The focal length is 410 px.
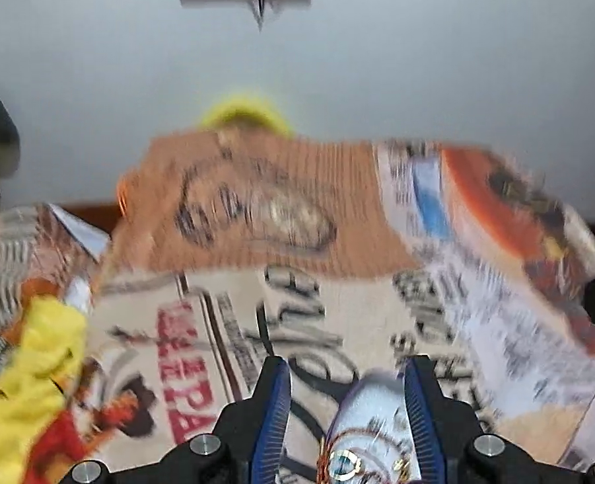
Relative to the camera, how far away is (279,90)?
51.09 inches

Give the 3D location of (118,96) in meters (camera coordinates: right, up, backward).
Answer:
(-0.629, 0.504, -1.249)

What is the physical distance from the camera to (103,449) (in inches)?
9.85

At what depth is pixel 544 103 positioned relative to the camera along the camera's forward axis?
52.54 inches

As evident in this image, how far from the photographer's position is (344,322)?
0.378 metres

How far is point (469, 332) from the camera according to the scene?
1.198 ft

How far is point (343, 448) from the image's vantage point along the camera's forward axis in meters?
0.237

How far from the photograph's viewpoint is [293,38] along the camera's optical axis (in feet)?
3.935

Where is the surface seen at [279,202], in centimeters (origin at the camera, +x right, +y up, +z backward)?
(-2.7, 5.6, -57.4)

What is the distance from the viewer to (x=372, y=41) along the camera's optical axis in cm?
121.5

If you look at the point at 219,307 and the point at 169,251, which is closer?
the point at 219,307

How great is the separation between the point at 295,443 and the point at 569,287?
47.9 cm

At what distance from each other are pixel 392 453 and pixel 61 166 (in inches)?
60.88

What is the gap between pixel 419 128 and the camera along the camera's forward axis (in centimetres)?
139.7

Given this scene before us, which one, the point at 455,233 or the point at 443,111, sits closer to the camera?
the point at 455,233

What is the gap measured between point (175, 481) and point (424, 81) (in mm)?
1445

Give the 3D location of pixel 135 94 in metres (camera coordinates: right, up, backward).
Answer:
(-0.567, 0.506, -1.254)

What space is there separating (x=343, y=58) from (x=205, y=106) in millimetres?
488

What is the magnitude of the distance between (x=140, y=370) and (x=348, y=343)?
0.179 metres

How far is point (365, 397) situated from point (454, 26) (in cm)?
133.7

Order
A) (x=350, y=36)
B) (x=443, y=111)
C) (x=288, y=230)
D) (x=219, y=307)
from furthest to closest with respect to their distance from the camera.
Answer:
(x=443, y=111) > (x=350, y=36) > (x=288, y=230) > (x=219, y=307)

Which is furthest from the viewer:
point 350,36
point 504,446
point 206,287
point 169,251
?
point 350,36

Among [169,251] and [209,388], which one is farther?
[169,251]
